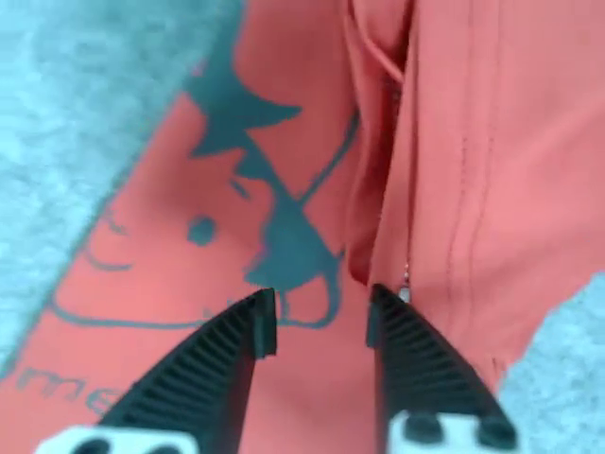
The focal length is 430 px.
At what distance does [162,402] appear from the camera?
0.086 metres

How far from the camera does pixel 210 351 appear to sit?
10.1 centimetres

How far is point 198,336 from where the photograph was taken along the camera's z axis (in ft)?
0.343

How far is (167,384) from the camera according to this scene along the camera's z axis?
0.297 ft
